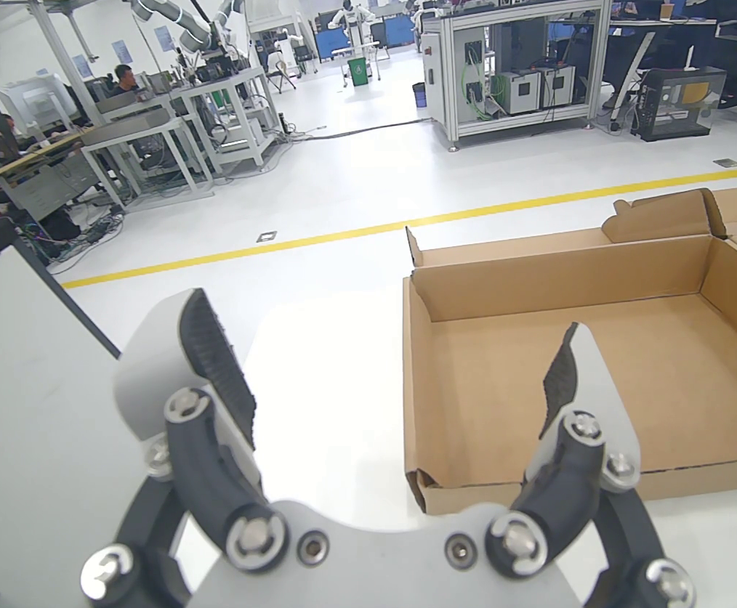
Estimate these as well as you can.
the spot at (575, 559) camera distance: 0.2 metres
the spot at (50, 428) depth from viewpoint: 0.4 metres
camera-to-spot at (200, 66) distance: 3.3 metres
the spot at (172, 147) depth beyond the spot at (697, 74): 1.1 metres
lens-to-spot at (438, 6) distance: 2.7 metres
